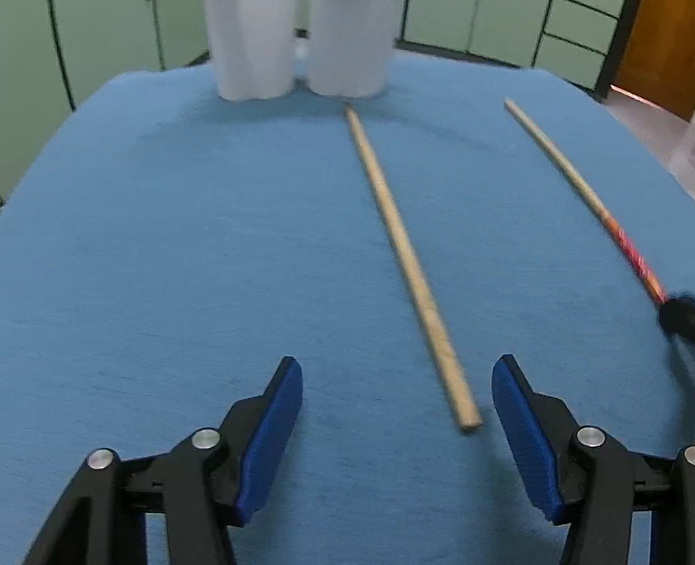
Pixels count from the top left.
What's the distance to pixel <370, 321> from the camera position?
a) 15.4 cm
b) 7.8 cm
a) 15.4 cm
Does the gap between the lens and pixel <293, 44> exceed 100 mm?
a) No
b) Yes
b) Yes
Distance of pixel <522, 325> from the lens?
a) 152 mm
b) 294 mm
a) 152 mm
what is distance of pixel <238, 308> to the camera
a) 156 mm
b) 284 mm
a) 156 mm
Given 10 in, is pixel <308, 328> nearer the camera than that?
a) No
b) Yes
b) Yes
